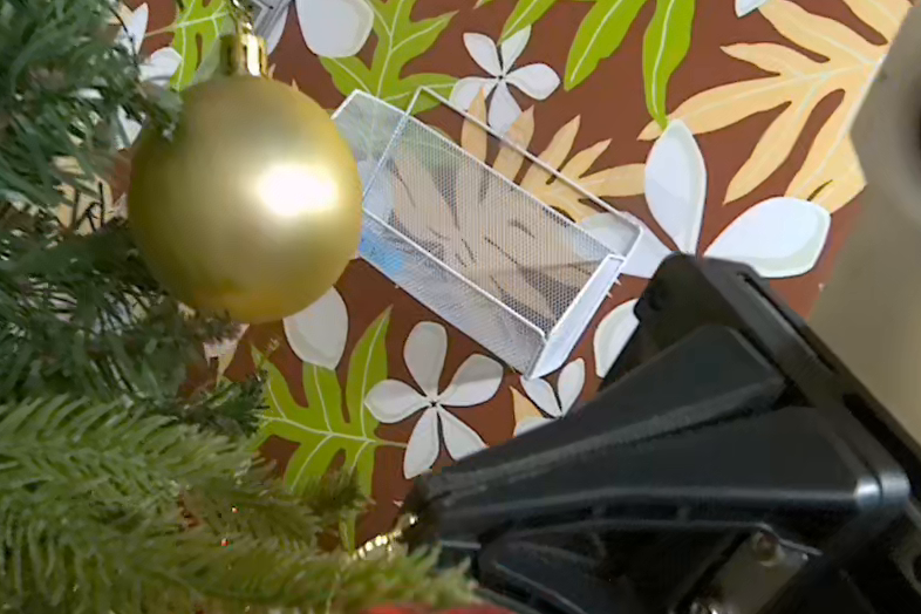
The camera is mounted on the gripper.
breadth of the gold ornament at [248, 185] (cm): 5.3
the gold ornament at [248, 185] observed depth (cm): 17.7
